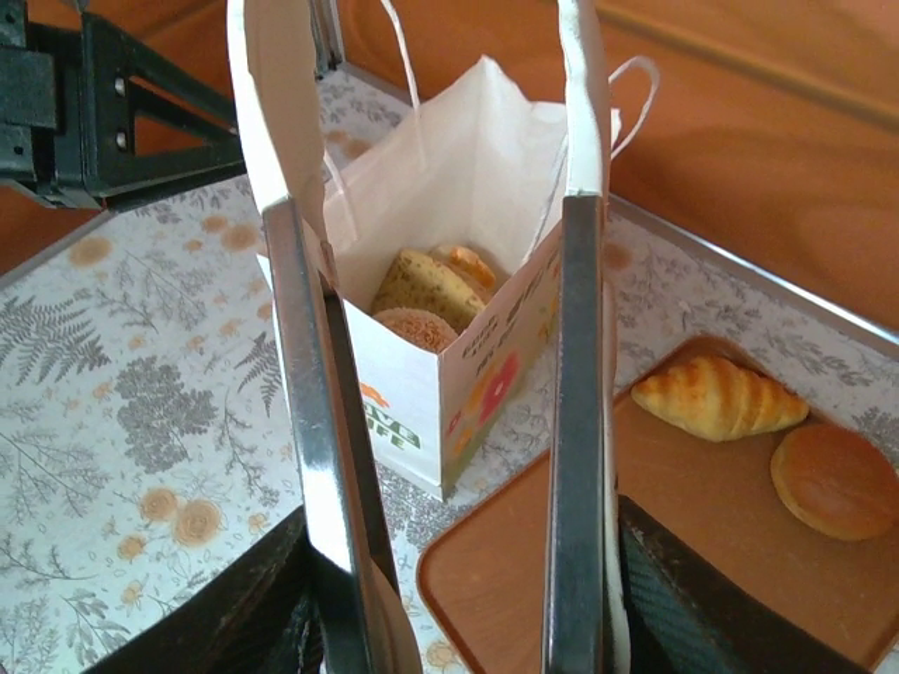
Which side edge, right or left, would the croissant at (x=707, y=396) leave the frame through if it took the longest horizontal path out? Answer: Left
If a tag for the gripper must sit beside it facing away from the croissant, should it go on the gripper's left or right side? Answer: Left
